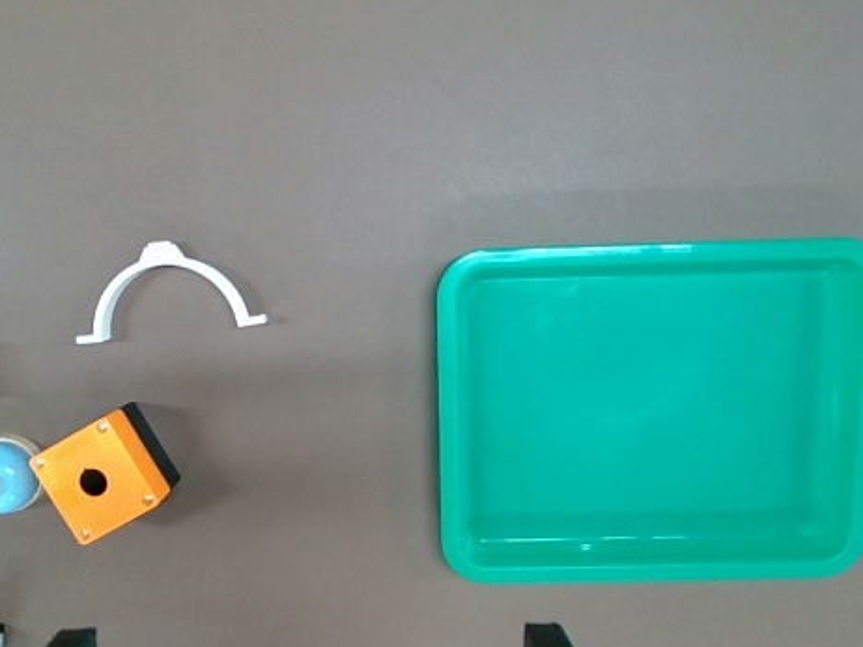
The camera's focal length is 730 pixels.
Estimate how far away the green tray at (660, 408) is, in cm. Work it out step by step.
True size ≈ 26.4 cm
Edge pixels: (661, 245), (668, 577)
Size in pixels = √((668 − 661)² + (577 − 245)²) = 332 px
Distance from the camera = focal length × true size / size in pixels = 730 × 26.4 / 332 = 58.0 cm
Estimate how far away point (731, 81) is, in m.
0.536
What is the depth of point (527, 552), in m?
0.592
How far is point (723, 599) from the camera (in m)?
0.602
